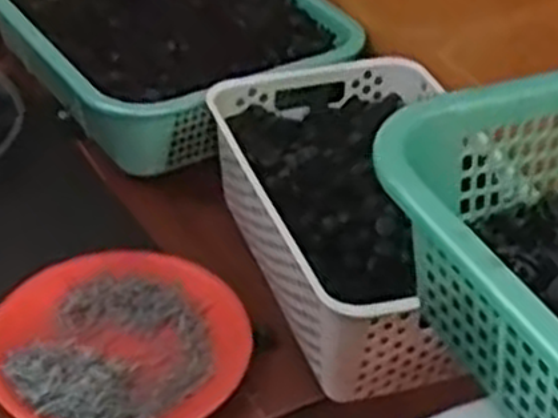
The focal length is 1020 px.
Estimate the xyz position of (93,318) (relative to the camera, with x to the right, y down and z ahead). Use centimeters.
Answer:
(-14.6, 8.7, 80.4)

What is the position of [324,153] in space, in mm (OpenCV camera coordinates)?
(38, -46, 855)

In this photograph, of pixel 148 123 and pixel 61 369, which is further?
pixel 148 123

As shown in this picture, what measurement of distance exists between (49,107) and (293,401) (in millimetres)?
437

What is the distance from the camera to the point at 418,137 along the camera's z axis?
1.618ft

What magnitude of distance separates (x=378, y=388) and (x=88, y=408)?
0.210 m

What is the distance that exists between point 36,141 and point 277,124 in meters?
0.229

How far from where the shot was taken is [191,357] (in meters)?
0.770

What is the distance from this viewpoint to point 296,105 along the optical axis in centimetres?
94.9

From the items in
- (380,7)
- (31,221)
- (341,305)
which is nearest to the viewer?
(341,305)

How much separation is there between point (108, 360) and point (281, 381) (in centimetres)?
13.3

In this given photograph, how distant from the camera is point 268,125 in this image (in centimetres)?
90.9

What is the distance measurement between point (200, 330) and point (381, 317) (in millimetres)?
169

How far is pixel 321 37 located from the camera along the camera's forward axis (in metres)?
1.037

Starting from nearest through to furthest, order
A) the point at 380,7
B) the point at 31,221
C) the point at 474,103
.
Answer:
the point at 474,103 < the point at 31,221 < the point at 380,7

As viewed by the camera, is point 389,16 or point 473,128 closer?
point 473,128

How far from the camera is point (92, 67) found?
0.968m

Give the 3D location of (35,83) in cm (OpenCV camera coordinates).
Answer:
(-26.6, -13.7, 110.8)

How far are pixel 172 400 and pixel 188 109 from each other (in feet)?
0.919

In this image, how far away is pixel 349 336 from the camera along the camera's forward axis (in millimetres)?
701

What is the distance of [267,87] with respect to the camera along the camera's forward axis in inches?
36.42

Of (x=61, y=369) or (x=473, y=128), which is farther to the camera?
(x=61, y=369)

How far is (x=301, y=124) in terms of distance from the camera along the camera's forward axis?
0.933 meters
